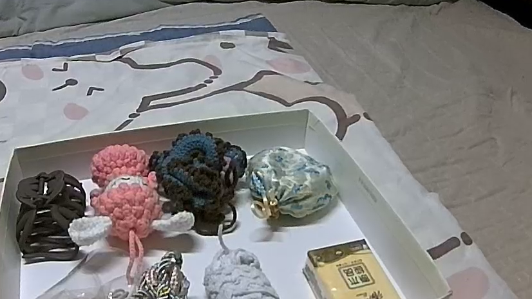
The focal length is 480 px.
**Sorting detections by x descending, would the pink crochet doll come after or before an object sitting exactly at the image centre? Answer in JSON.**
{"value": "after"}

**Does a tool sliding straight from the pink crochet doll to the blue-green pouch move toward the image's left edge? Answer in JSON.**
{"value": "no"}

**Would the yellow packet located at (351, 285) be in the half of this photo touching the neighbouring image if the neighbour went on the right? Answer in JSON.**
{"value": "yes"}

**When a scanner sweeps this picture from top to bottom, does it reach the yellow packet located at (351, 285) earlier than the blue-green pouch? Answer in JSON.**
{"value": "no"}

